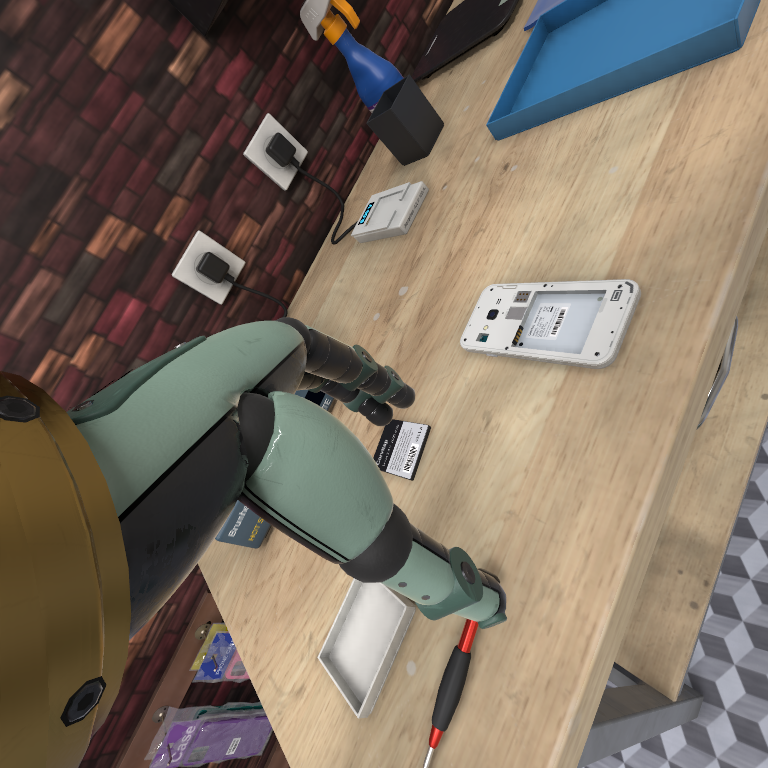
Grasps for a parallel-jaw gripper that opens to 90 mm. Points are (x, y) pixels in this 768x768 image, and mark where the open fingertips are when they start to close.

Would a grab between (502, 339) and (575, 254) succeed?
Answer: No

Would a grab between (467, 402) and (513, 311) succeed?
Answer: No

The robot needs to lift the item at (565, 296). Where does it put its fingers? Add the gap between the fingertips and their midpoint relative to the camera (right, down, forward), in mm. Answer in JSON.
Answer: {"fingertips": [[518, 371], [559, 275]], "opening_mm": 90, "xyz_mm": [126, -50, 325]}

